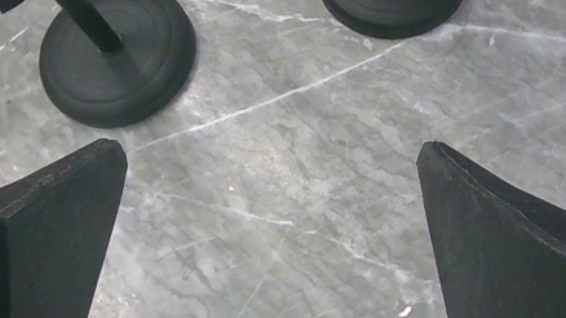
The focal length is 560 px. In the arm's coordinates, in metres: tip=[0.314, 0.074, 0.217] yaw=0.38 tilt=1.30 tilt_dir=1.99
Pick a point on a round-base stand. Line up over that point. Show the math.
Round-base stand: pixel (113, 87)
Spot straight below the gripper: (325, 259)
Error right in the picture: about -0.144 m
Error up in the picture: about 0.115 m
Picture right, in the arm's axes = (cos(yaw), sin(yaw)) = (cos(0.38), sin(0.38)) = (0.929, 0.371)
Picture up, in the arm's axes = (-sin(yaw), cos(yaw)) = (-0.371, 0.929)
Move = error right * picture right + error up * picture up = -0.144 * (0.929, 0.371) + 0.115 * (-0.371, 0.929) = (-0.176, 0.053) m
Goal = tip + move = (0.314, 0.074) + (-0.176, 0.053) = (0.138, 0.127) m
Length of the move = sqrt((-0.176)^2 + 0.053^2) = 0.184 m
Already lined up (within 0.02 m)? 0.184 >= 0.02, so no
